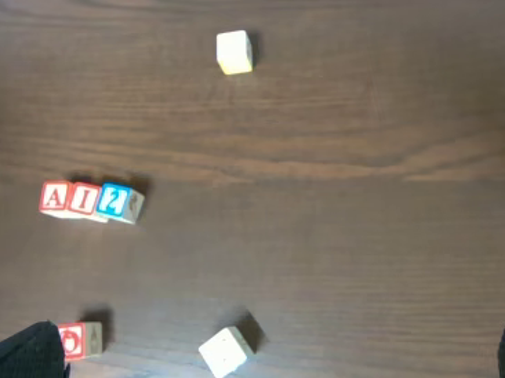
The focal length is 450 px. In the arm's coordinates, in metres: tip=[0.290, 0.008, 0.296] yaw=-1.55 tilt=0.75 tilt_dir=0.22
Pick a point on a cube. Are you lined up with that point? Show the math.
Cube: at (233, 43)
Spot straight below the gripper: (339, 337)
Error right in the image ≈ -0.093 m
Error up in the image ≈ 0.278 m
Image right, in the arm's axes = (cos(yaw), sin(yaw)) = (cos(-1.55), sin(-1.55)) = (0.021, -1.000)
Image up, in the arm's axes = (-sin(yaw), cos(yaw)) = (1.000, 0.021)
Move = error right × image right + error up × image up = -0.093 × (0.021, -1.000) + 0.278 × (1.000, 0.021) = (0.276, 0.099) m
Target = tip + move = (0.290, 0.008) + (0.276, 0.099) = (0.566, 0.107) m
Length of the move = √(0.276² + 0.099²) = 0.293 m
Lined up (within 0.02 m)? 0.293 ≥ 0.02, so no
